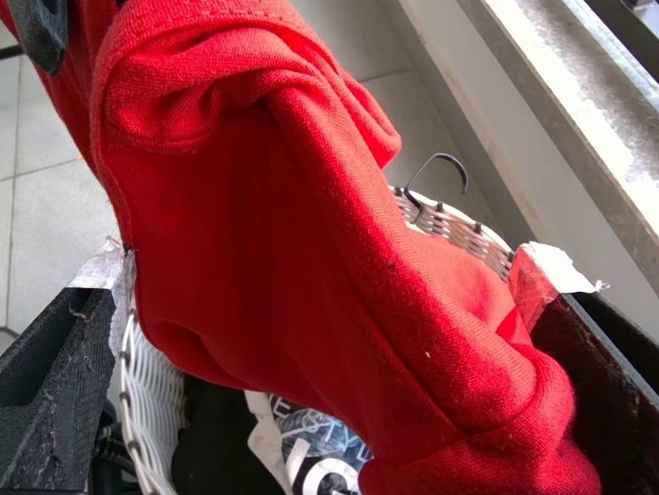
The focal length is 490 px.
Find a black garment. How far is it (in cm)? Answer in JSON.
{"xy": [224, 482], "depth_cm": 38.4}
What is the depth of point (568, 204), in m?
0.601
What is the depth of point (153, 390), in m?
0.444
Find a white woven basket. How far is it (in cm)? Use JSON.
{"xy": [153, 399], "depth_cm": 44.0}
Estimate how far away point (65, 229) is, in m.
0.938
